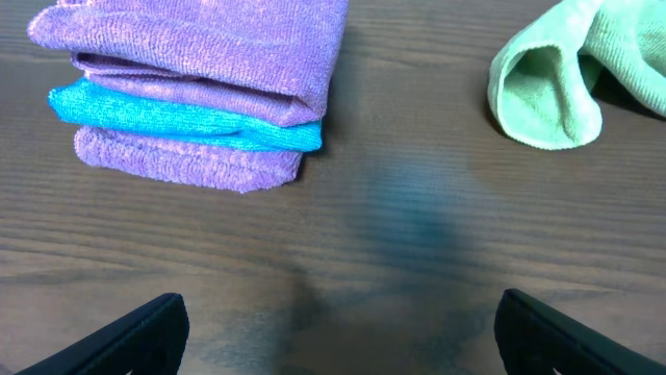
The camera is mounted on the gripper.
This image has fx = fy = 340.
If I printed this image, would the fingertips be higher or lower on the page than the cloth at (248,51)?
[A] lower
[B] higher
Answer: A
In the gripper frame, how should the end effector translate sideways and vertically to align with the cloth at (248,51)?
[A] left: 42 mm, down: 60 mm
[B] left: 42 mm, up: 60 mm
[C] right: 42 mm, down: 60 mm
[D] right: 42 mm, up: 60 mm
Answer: B
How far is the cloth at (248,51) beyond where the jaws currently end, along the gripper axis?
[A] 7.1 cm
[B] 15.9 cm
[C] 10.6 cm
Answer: C
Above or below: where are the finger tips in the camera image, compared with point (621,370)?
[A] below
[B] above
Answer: B
